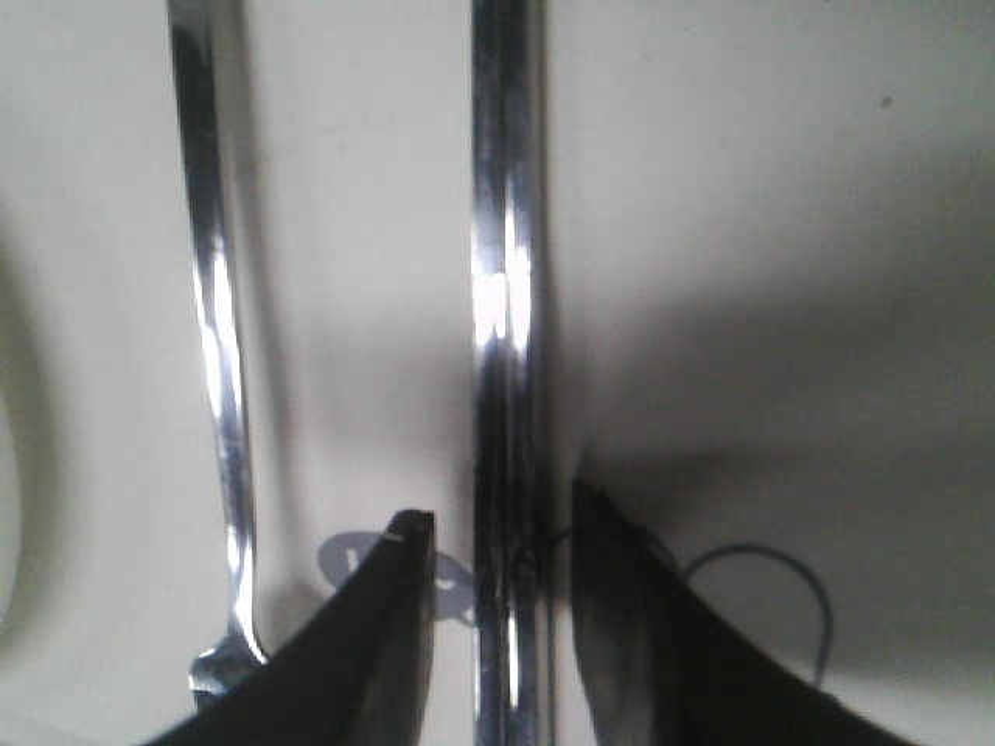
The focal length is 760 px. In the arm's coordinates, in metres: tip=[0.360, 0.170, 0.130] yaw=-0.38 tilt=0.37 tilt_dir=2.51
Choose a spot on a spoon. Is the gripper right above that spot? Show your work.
Spoon: pixel (237, 656)
Spot straight below the gripper: (534, 531)
Gap right in the image: about -0.055 m
Gap up in the image: about -0.029 m
Image right, in the arm's axes = (cos(yaw), sin(yaw)) = (cos(-0.38), sin(-0.38)) = (0.929, -0.371)
Image up, in the arm's axes = (-sin(yaw), cos(yaw)) = (0.371, 0.929)
Move = gap right * image right + gap up * image up = -0.055 * (0.929, -0.371) + (-0.029) * (0.371, 0.929) = (-0.062, -0.007) m
Target = tip + move = (0.360, 0.170) + (-0.062, -0.007) = (0.298, 0.163) m
Length of the move = sqrt((-0.062)^2 + (-0.007)^2) = 0.062 m
Lined up (within 0.02 m)? 0.062 >= 0.02, so no
